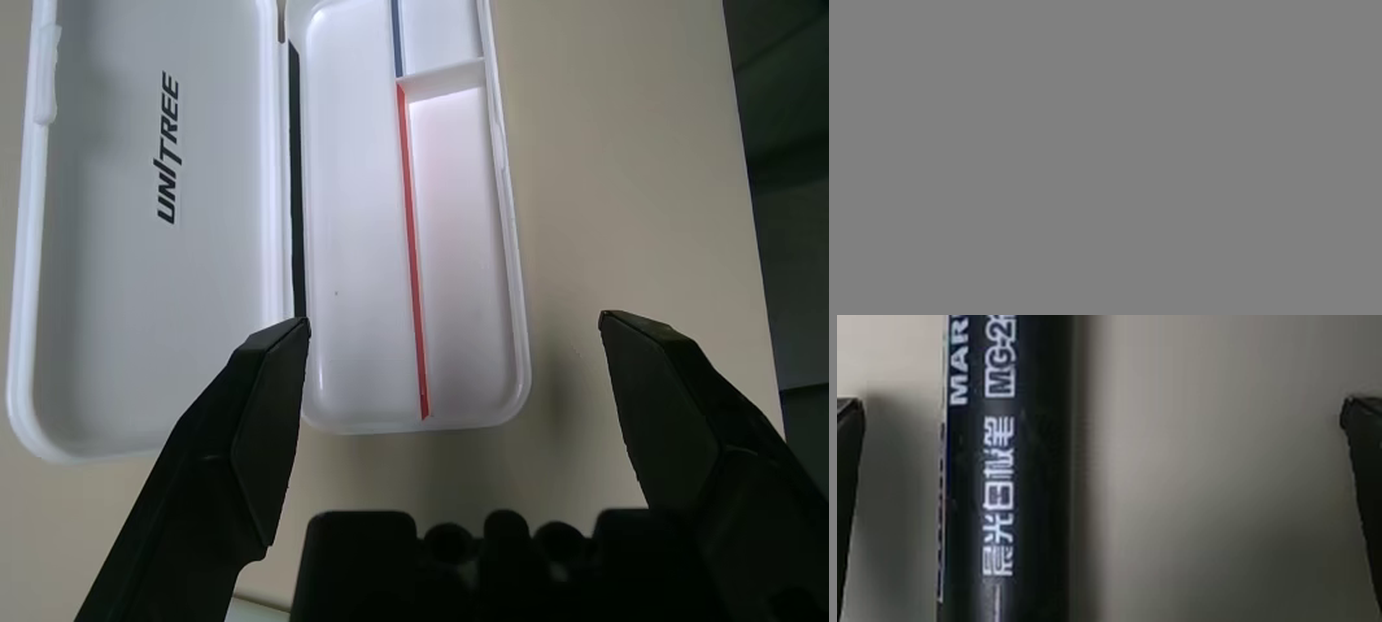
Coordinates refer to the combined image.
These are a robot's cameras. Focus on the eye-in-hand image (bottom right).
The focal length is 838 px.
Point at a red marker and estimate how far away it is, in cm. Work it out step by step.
Pixel: (1005, 404)
Edges: (946, 405), (1073, 408)
Apparent size = sqrt((1073 - 946)^2 + (408 - 405)^2) = 127 px
True size: about 1.8 cm
Distance = focal length * true size / apparent size = 838 * 1.8 / 127 = 11.9 cm
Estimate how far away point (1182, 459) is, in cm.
12.3
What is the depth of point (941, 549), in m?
0.12
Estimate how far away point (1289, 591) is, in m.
0.12
